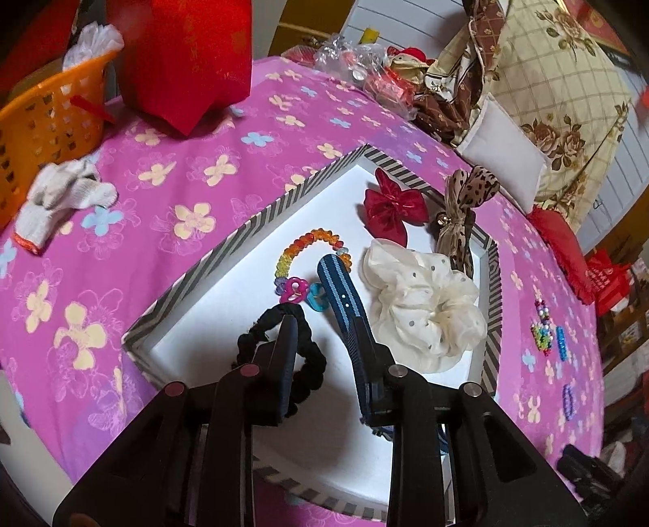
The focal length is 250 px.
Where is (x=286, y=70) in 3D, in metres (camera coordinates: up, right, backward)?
(0.457, -0.080, -0.452)

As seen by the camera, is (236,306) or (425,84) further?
(425,84)

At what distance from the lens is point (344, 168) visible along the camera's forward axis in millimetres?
275

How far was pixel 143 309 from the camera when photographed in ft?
0.432

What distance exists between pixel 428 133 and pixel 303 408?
0.904 metres

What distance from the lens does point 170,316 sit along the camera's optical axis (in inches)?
4.89

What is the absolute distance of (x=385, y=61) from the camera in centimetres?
67.0

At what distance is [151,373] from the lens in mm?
93

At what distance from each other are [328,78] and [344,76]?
0.233 feet

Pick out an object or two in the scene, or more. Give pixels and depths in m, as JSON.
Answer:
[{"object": "box", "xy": [227, 239], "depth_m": 0.141}]

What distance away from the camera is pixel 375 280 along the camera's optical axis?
0.191 m

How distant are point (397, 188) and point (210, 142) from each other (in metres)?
0.225

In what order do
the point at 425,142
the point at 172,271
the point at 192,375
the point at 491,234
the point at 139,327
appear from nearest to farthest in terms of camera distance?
the point at 139,327 < the point at 192,375 < the point at 172,271 < the point at 491,234 < the point at 425,142

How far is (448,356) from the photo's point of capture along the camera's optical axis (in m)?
0.170

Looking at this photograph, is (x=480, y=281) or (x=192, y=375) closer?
(x=192, y=375)

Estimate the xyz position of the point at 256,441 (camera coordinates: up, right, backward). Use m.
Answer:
(-0.101, -0.037, -0.114)

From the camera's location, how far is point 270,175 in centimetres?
24.7

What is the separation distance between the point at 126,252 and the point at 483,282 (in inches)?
14.47
